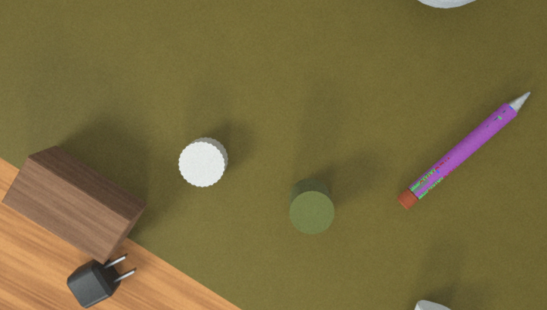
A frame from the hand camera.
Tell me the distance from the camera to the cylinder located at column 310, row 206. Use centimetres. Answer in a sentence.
It's roughly 31.5 cm from the lens.

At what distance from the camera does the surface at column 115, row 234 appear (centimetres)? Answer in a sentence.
Its depth is about 31.7 cm.

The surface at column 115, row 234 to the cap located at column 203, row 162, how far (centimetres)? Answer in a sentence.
They're about 7.6 cm apart.

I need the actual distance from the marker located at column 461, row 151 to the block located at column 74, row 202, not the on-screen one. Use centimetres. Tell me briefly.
Around 26.5 cm, point to point.

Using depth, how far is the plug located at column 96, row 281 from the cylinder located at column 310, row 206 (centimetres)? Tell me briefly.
Estimated: 16.4 cm.

